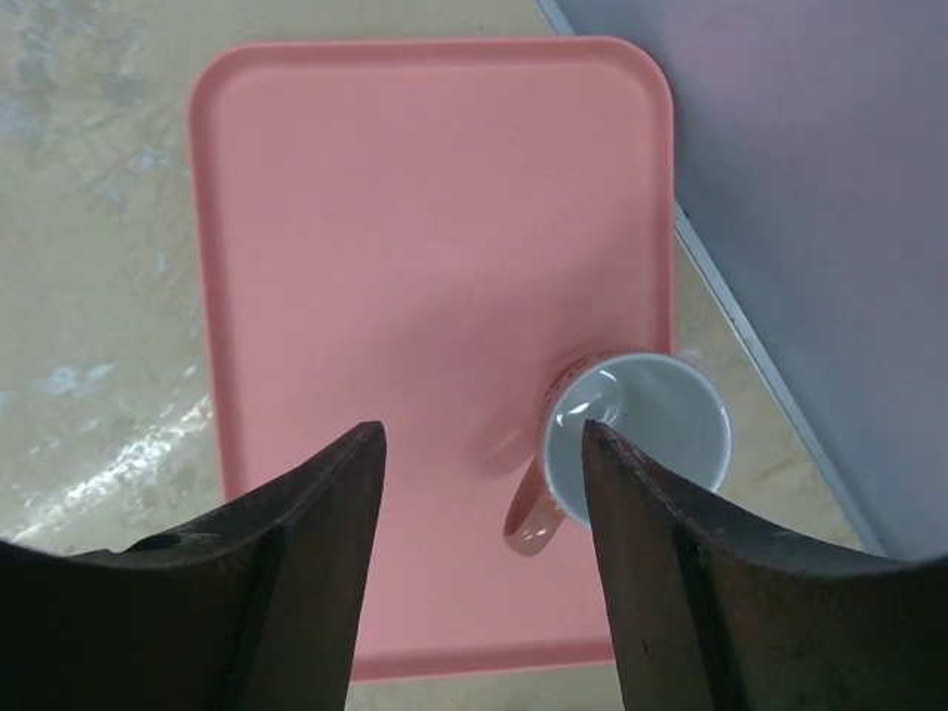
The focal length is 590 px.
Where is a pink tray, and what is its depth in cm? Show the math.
Position in the image: (372, 222)
Endpoints: (429, 42), (440, 673)
Size in pixels = √((440 - 429)² + (673 - 42)²) = 631 px
Actual size ≈ 31.0 cm
Depth = focal length · actual size / size in pixels = 590 · 31.0 / 631 = 29.0 cm
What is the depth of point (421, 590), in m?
0.30
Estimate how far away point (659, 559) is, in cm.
8.3
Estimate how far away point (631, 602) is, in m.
0.10
